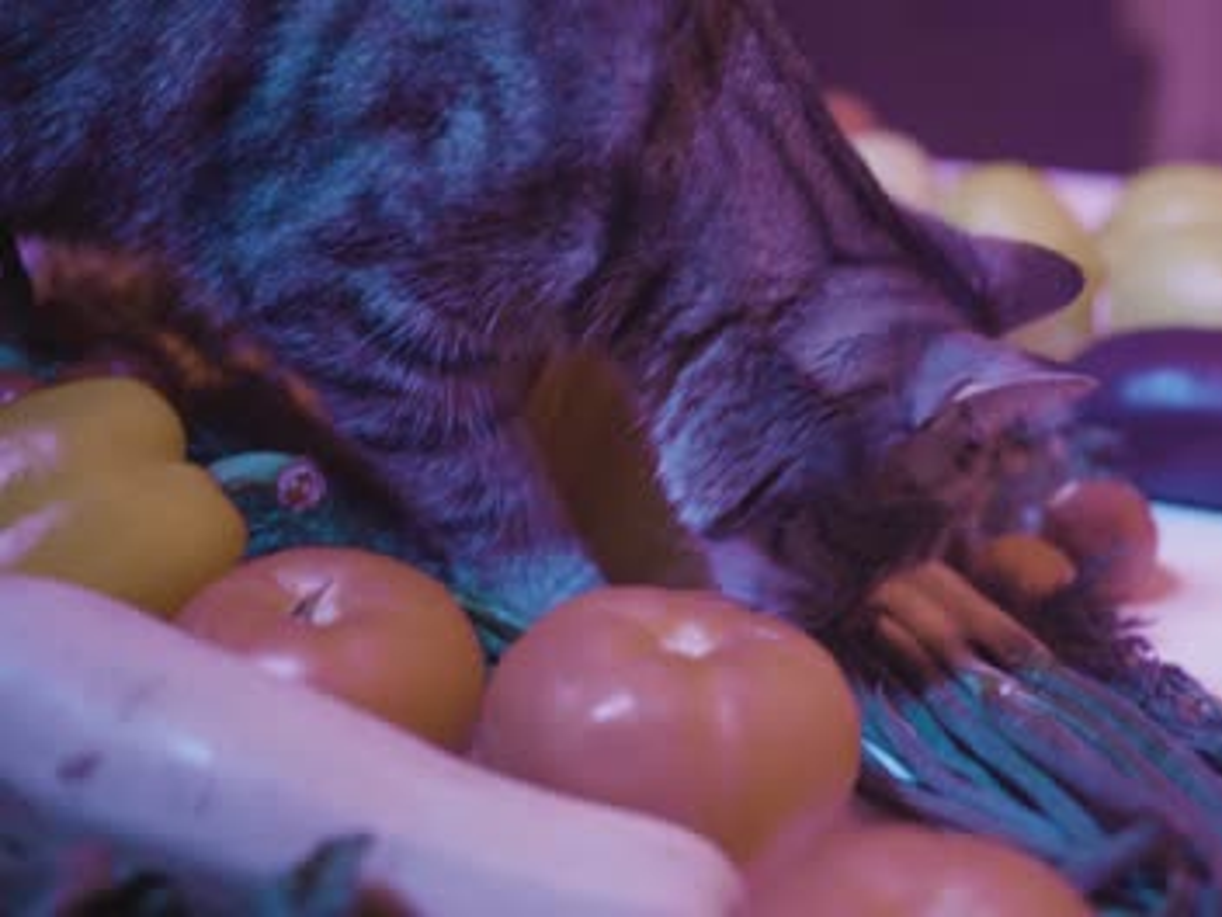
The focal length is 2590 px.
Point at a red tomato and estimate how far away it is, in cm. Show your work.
Pixel: (675, 713)
Endpoints: (494, 679), (855, 748)
Size in the image = √((855 - 494)² + (748 - 679)²) = 368 px
Real size ≈ 8.2 cm
Depth = focal length · real size / size in the image = 2590 · 8.2 / 368 = 57.7 cm
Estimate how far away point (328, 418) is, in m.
0.727
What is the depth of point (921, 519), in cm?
69.3
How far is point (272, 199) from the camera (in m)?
0.722
